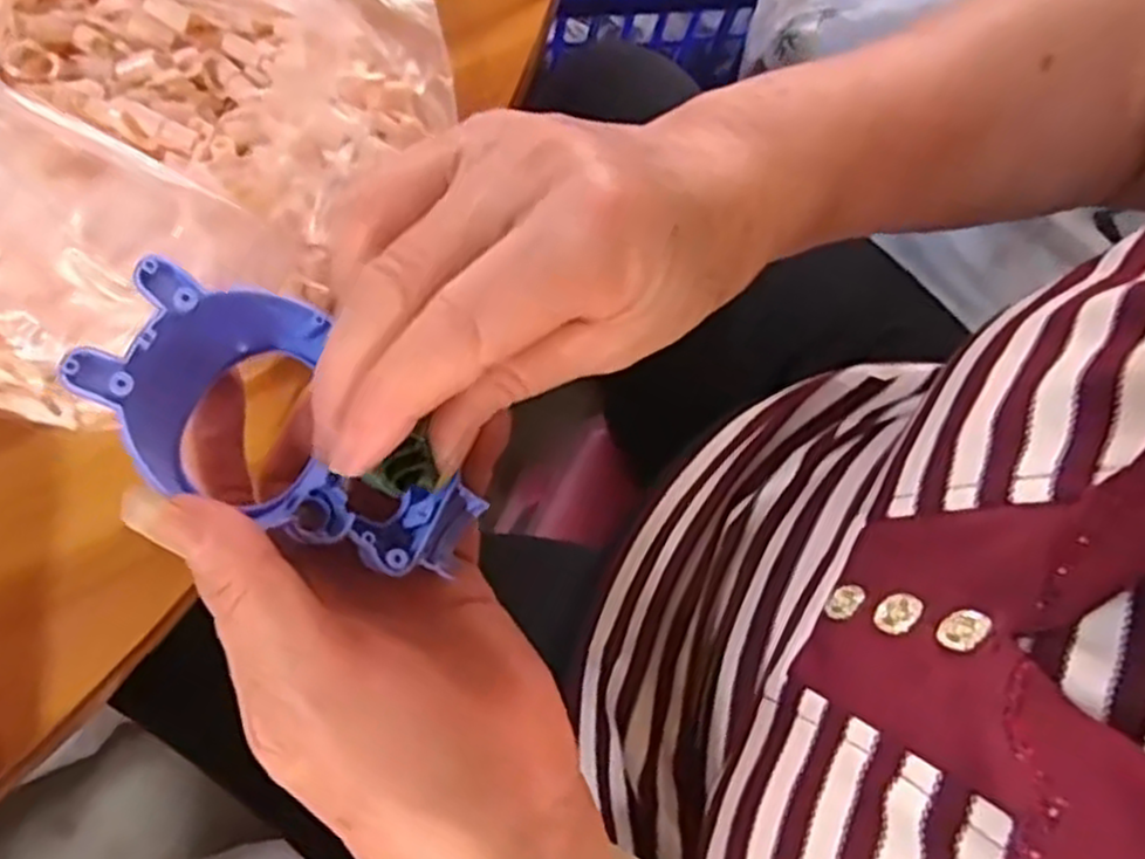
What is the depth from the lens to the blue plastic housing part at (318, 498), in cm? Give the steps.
Edge pixels: (64, 357), (487, 509)
Physical size parallel to the image plane: about 11.4 cm
Size in pixels = sqrt((487 - 64)^2 + (509 - 357)^2) = 449 px
Focal length: about 870 px
Depth = focal length * physical size / size in pixels = 870 * 11.4 / 449 = 22.1 cm
